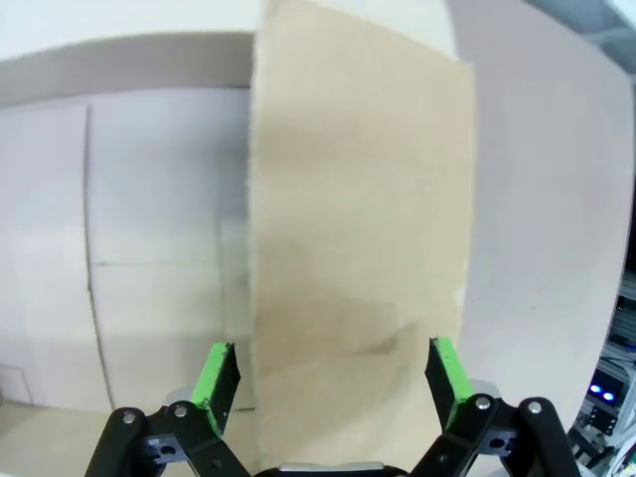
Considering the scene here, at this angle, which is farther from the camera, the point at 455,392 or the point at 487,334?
the point at 487,334

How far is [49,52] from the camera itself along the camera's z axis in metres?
0.12

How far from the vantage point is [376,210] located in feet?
0.44

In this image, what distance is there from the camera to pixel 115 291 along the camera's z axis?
233 millimetres

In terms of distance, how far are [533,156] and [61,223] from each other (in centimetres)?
42.1

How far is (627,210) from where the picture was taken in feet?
1.25

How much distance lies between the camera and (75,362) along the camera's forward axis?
230 mm

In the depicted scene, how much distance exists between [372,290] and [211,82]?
177 mm

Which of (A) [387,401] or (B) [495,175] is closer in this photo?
(A) [387,401]

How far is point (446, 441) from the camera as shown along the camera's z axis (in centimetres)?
8.0

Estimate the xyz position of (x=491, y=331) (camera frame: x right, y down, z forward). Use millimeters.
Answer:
(177, 87, 331)

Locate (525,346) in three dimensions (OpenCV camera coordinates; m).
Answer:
(0.236, 0.114, 0.353)

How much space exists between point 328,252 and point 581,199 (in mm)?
381

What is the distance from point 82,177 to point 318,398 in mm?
215

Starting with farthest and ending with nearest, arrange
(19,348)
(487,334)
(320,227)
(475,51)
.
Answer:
(487,334)
(475,51)
(19,348)
(320,227)

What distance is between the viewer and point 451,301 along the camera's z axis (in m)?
0.18

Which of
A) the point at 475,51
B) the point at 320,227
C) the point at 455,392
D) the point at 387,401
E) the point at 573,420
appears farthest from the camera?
the point at 573,420

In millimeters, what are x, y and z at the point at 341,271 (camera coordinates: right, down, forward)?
(8, 9, 129)

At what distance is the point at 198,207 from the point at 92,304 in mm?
111

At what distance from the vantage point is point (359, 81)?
0.12 metres

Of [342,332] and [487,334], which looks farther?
[487,334]

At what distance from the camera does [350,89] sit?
0.12m

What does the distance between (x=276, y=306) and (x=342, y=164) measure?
0.05 metres
